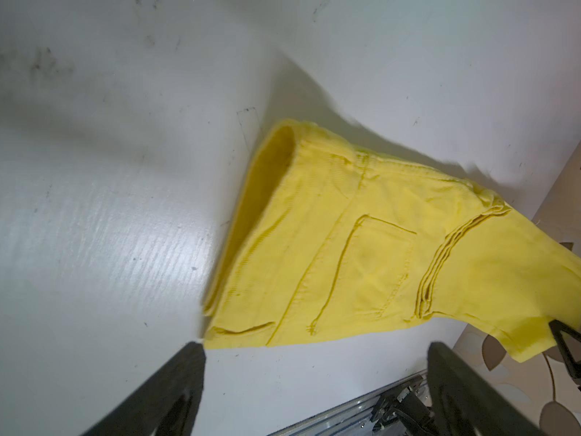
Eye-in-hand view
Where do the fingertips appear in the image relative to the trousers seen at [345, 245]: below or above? Below
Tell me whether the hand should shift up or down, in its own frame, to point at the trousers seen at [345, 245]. Down
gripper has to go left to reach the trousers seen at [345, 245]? Nope
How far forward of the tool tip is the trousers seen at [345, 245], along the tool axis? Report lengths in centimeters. 13.2 centimeters
